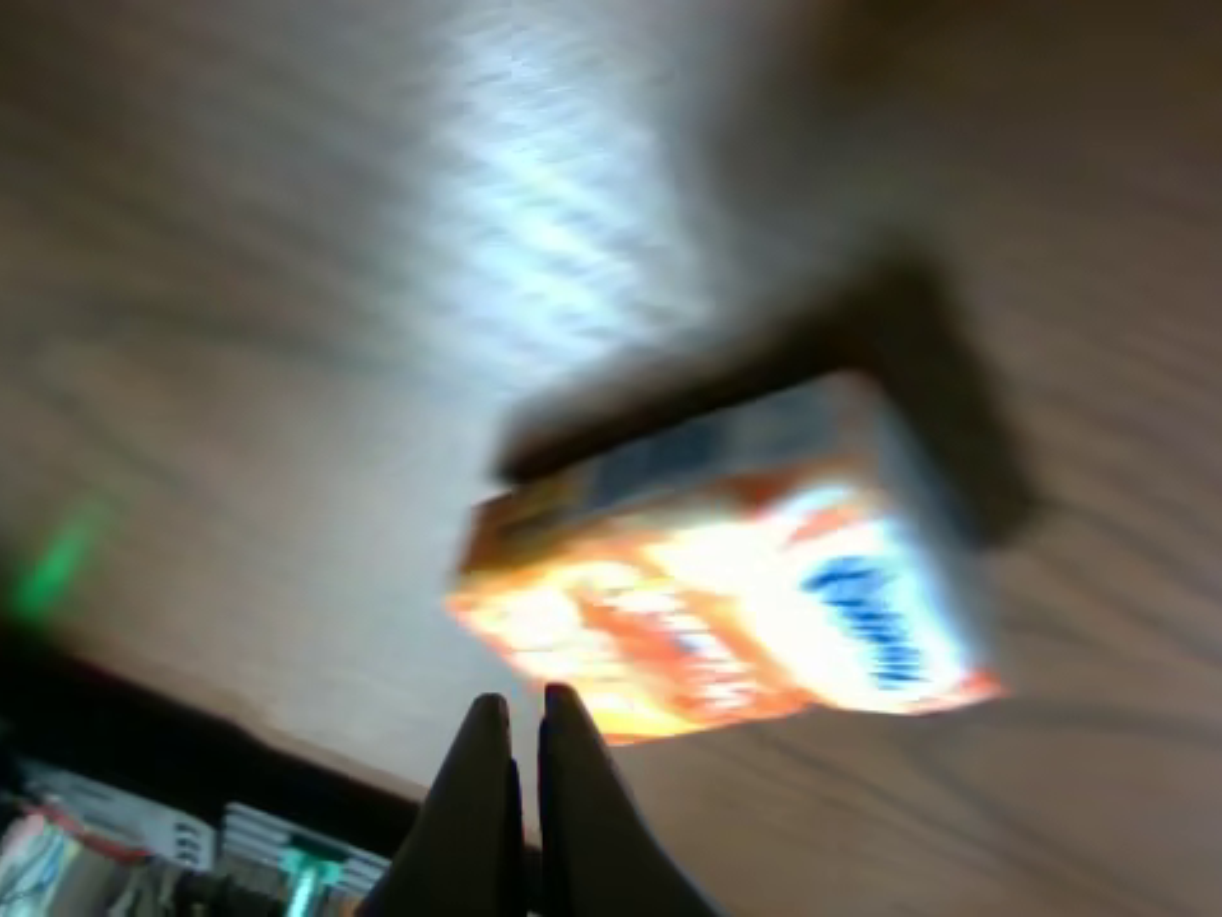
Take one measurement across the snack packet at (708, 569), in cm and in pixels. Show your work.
Physical size: about 4.8 cm
Opposite edges: (665, 435), (756, 716)
Size in pixels = sqrt((756 - 665)^2 + (716 - 435)^2) = 295 px
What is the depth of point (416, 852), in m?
0.061
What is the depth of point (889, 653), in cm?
11.5
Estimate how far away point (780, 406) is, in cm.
11.6
